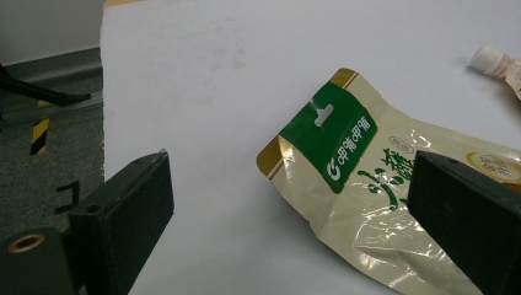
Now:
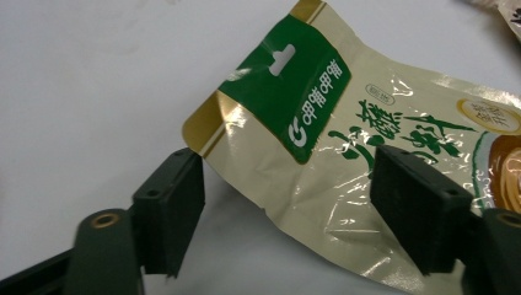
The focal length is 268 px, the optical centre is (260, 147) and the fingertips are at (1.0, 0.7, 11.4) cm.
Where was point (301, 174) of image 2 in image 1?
[335, 201]
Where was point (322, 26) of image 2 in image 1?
[355, 90]
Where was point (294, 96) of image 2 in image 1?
[331, 142]
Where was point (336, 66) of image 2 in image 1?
[365, 121]
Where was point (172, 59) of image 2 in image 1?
[237, 109]
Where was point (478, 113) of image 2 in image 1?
[484, 164]
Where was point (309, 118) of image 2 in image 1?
[342, 159]
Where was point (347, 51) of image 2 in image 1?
[374, 109]
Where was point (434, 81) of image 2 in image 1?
[448, 137]
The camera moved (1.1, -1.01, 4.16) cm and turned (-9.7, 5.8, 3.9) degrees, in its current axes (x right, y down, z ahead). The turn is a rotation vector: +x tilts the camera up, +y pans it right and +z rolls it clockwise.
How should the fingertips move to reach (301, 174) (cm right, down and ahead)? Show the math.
Same point in image 1: (335, 201)
Lens distortion: small
Corrected for the turn = (335, 201) rotated by (9.7, -5.8, -3.9) degrees = (307, 150)
Shift in y = 150 - 174 = -24 px
Pixels from centre = 150 - 147 = 3 px
Depth = (focal length * move down - pixels from centre * move ahead) / shift = (268 * (-1.01) - 3 * 4.16) / (-24) = (-270.68 - 12.48) / (-24) = -283.16 / (-24) = 11.8 cm
Right of the camera = (x - centre x) * depth / focal length = (301 - 260) * 11.8 / 268 = 1.8 cm
Down from the camera = (y - centre y) * depth / focal length = (174 - 147) * 11.8 / 268 = 1.2 cm
Offset = (right, down, depth) - fingertips = (1.8, 1.2, 11.8) - (1.0, 0.7, 11.4) = (0.8, 0.5, 0.4) cm
Between the fingers? yes
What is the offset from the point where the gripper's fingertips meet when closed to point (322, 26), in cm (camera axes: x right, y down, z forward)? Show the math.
Same point in image 1: (355, 90)
Lens distortion: small, but the parallax is too slight for a reliable depth
Estimated depth ≈ 13.9 cm
Right of the camera = (x - centre x) * depth / focal length = (322 - 260) * 13.9 / 268 = 3.2 cm
Down from the camera = (y - centre y) * depth / focal length = (26 - 147) * 13.9 / 268 = -6.3 cm
Offset = (right, down, depth) - fingertips = (3.2, -6.3, 13.9) - (1.0, 0.7, 11.4) = (2.2, -7.0, 2.5) cm
Between the fingers? no
